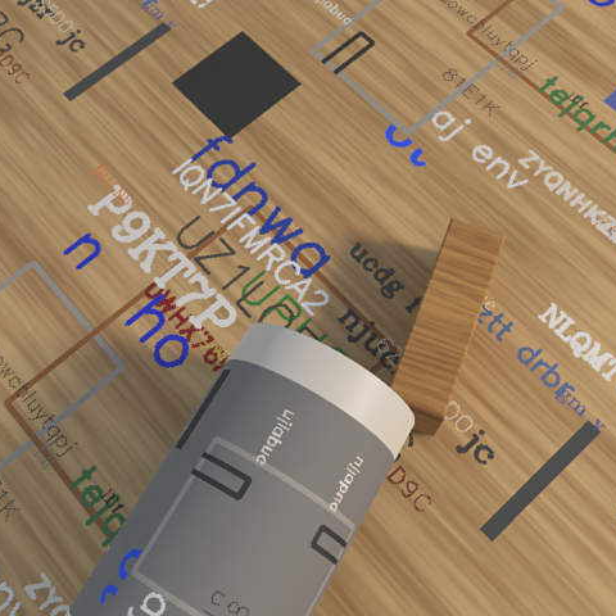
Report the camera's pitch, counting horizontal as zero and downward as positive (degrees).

69

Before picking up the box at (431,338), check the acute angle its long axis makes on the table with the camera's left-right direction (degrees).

69

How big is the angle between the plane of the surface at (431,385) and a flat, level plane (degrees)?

0

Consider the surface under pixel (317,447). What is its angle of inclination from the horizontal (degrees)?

22

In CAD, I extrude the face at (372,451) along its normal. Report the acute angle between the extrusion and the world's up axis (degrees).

53

